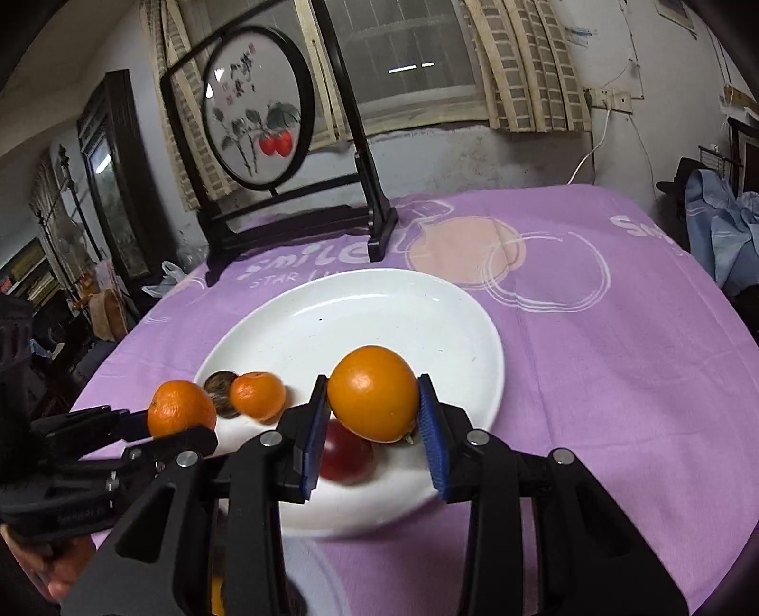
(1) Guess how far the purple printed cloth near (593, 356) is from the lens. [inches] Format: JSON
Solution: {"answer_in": 6.7}
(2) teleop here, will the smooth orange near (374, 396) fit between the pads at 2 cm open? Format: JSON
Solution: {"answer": false}
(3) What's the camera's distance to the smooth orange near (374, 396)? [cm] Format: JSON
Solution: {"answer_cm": 9.8}
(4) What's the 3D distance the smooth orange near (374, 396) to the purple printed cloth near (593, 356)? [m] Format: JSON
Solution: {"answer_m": 0.179}
